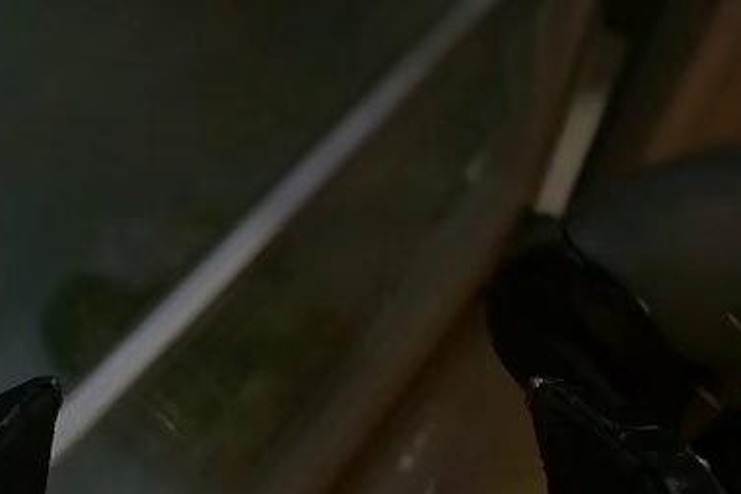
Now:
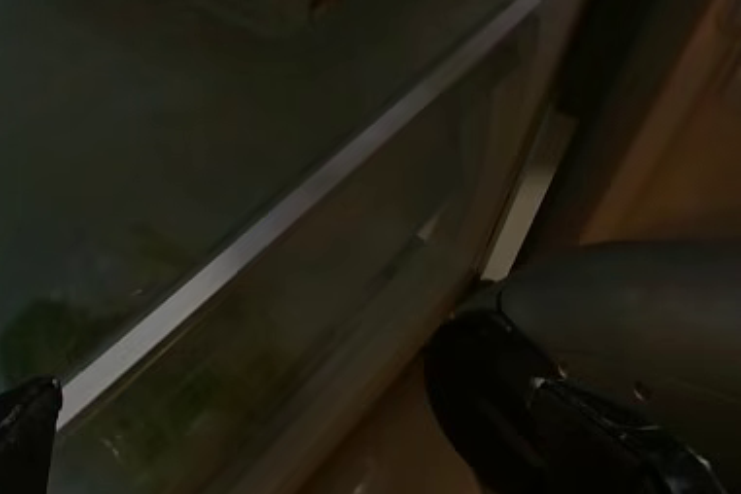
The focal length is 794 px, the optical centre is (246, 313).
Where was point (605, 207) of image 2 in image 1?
[668, 123]
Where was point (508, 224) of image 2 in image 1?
[561, 152]
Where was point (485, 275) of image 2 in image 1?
[540, 208]
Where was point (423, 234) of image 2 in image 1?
[470, 172]
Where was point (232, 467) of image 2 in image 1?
[289, 428]
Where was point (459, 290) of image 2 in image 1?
[515, 225]
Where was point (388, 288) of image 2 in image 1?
[437, 230]
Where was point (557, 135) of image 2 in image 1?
[610, 50]
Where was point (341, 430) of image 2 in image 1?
[399, 381]
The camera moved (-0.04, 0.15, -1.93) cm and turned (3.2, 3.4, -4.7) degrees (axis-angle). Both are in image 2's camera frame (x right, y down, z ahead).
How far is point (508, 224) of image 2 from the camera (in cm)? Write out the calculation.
In image 1: (561, 152)
Lens distortion: small
Without the rotation = (561, 152) rotated by (-3.2, -3.4, 4.7) degrees = (515, 224)
Disparity in x = 515 − 508 = 7 px, too small to triangulate
Estimated depth ≈ 66.2 cm
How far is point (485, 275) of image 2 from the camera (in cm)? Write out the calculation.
In image 1: (540, 208)
Lens distortion: small
Without the rotation = (540, 208) rotated by (-3.2, -3.4, 4.7) degrees = (492, 276)
Disparity in x = 492 − 485 = 7 px, too small to triangulate
Estimated depth ≈ 72.4 cm
